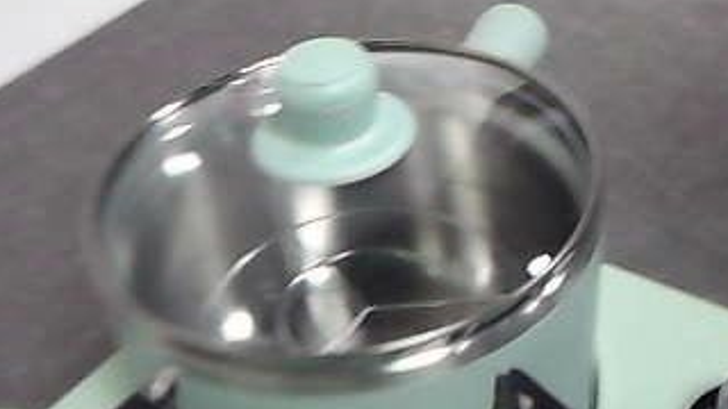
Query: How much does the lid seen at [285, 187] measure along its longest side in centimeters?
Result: Somewhere around 15.2 centimeters.
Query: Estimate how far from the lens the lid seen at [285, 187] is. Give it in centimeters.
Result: Looks like 33.6 centimeters.
